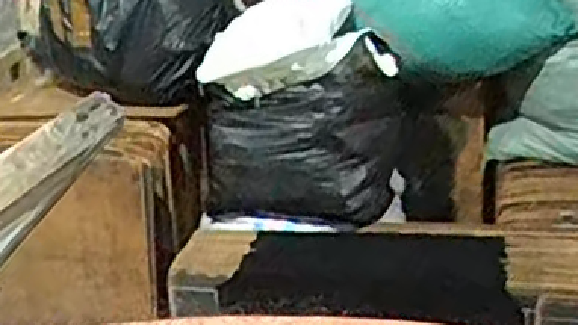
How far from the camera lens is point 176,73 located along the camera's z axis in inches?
77.77

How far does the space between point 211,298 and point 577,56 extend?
3.199 ft

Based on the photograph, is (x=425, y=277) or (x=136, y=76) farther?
(x=136, y=76)

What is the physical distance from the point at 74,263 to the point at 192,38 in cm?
61.6

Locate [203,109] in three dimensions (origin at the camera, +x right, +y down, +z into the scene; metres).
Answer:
(-0.191, -0.118, 1.915)

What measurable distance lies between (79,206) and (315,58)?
618mm

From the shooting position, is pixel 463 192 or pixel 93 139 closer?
pixel 93 139

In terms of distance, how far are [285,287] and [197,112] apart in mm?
444

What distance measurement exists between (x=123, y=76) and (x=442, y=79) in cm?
77.9

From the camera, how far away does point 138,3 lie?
1993 millimetres

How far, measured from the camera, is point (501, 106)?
2073 mm

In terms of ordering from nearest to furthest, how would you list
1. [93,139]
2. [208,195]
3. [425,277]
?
[93,139], [425,277], [208,195]

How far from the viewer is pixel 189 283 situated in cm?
171.3

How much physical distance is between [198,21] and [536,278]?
101.9 centimetres

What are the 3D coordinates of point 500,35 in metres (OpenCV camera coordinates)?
(0.491, -0.296, 2.027)

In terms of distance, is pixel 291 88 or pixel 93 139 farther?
pixel 291 88

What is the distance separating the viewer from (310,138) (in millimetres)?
1779

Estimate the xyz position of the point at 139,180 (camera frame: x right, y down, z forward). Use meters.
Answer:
(-0.318, 0.039, 1.829)

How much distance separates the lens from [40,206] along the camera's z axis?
0.634 m

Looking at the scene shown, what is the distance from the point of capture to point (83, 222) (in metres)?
1.914

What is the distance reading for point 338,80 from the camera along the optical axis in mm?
1835

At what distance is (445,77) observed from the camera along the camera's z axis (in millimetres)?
2121

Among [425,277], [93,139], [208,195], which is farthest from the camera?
[208,195]
